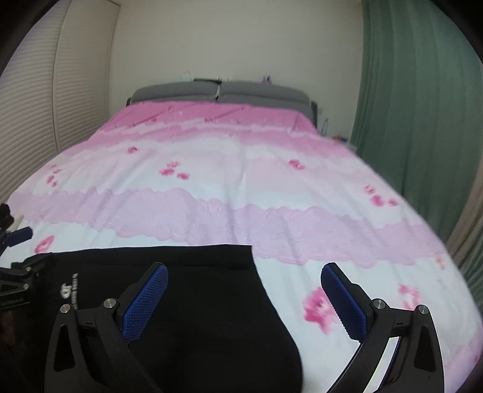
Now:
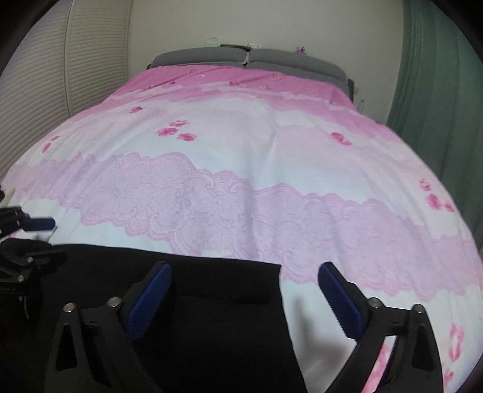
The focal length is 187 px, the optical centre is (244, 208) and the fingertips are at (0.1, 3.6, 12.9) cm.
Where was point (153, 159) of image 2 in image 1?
[164, 193]
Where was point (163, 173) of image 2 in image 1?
[174, 203]
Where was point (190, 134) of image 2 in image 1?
[185, 174]
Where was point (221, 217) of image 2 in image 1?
[215, 226]
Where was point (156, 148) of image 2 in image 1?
[163, 185]
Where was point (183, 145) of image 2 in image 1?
[182, 182]
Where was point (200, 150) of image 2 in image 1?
[195, 185]
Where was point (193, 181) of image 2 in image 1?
[194, 206]
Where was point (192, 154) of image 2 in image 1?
[190, 188]
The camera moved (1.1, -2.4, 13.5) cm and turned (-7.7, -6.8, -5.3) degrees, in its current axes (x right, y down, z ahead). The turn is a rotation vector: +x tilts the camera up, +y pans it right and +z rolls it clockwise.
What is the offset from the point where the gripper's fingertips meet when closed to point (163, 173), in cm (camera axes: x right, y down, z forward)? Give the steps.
Same point in image 1: (174, 203)
Lens distortion: small
Without the rotation = (174, 203) rotated by (7.7, 6.8, 5.3) degrees = (199, 173)
Parallax in x = 199 - 163 = 36 px
Pixels from centre = 199 - 244 = -45 px
Depth = (focal length × move right - pixels from centre × move ahead) / parallax = (187 × 1.1 - (-45) × 13.5) / 36 = (205.7 - (-607.5)) / 36 = 813.2 / 36 = 22.6 cm
Right of the camera ≈ -10.7 cm
Down from the camera ≈ -4.5 cm
From the fingertips = (right, down, depth) - fingertips = (-10.7, -4.5, 22.6) - (0.1, 3.6, 12.9) = (-10.8, -8.1, 9.7) cm
Between the fingers? no
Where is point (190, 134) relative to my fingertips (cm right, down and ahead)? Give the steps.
Same point in image 1: (185, 174)
Lens distortion: small
Without the rotation = (185, 174) rotated by (7.7, 6.8, 5.3) degrees = (212, 144)
Parallax in x = 212 - 190 = 22 px
Pixels from centre = 212 - 244 = -32 px
Depth = (focal length × move right - pixels from centre × move ahead) / parallax = (187 × 1.1 - (-32) × 13.5) / 22 = (205.7 - (-432)) / 22 = 637.7 / 22 = 29.0 cm
Right of the camera ≈ -9.2 cm
Down from the camera ≈ -12.4 cm
From the fingertips = (right, down, depth) - fingertips = (-9.2, -12.4, 29.0) - (0.1, 3.6, 12.9) = (-9.3, -16.0, 16.1) cm
Between the fingers? no
